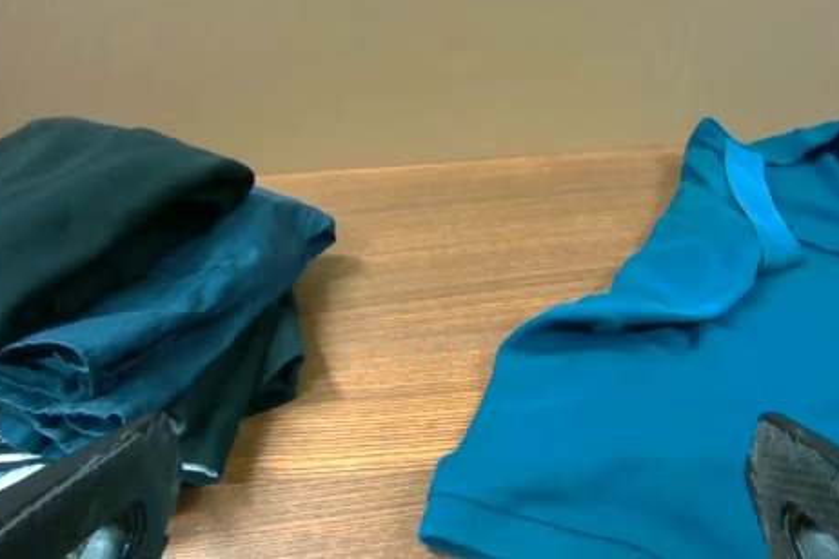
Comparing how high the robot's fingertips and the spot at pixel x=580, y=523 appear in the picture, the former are higher.
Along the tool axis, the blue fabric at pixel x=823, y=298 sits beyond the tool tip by 264 millimeters.
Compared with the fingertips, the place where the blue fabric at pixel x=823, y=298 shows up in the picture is higher.
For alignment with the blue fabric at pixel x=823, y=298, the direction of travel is right.
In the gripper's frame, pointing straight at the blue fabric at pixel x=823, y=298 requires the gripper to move down.
